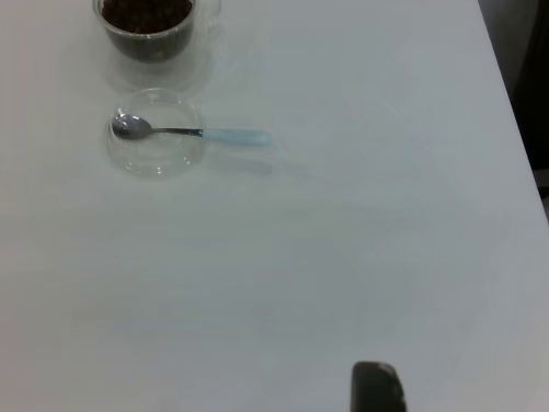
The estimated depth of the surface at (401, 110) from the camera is 601 millimetres.
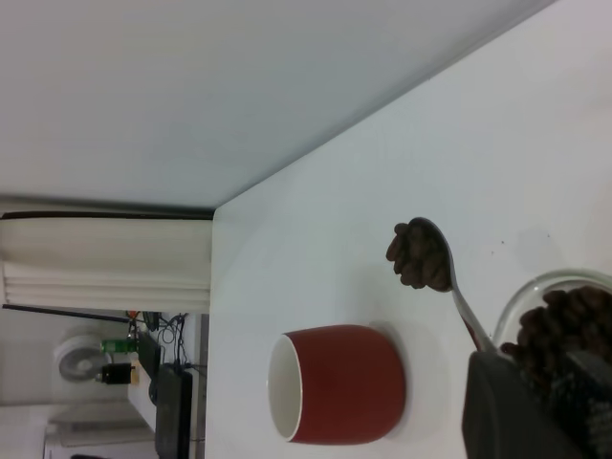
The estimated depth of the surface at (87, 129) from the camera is 630 millimetres.
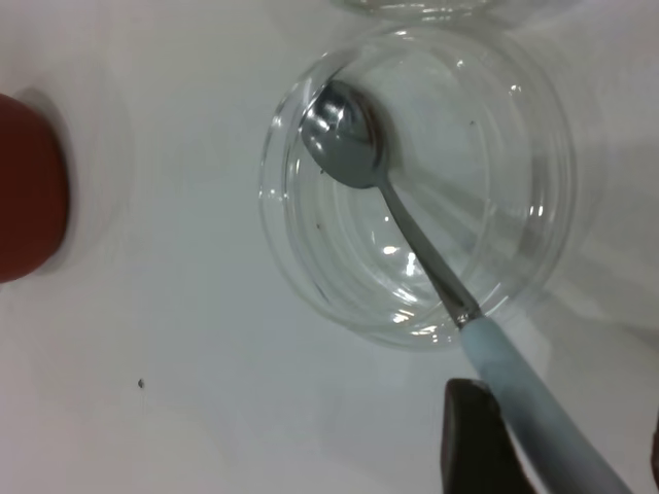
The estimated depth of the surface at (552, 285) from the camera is 154 millimetres.
